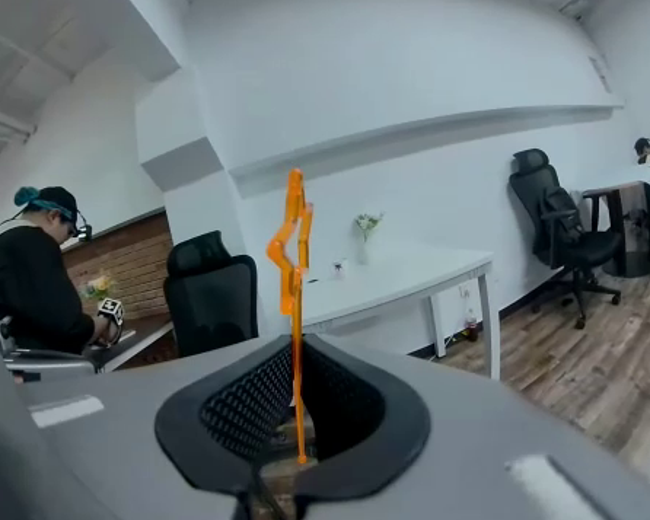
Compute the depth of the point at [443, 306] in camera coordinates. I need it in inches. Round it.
55
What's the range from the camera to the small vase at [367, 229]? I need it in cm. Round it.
123
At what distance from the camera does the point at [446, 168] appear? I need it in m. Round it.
1.30
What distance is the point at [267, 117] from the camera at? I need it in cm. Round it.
104
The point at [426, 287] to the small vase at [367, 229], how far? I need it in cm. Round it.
56
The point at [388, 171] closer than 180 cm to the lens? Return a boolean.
True
